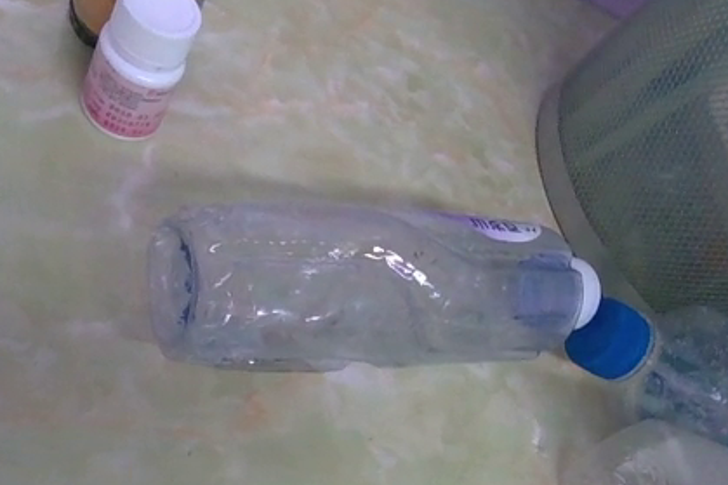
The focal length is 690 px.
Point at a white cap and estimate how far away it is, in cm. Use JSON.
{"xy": [143, 56], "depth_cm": 21.1}
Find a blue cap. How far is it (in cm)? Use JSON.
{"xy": [612, 341], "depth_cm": 27.9}
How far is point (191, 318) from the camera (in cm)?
18.5
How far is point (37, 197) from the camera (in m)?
0.219
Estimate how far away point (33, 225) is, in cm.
21.5
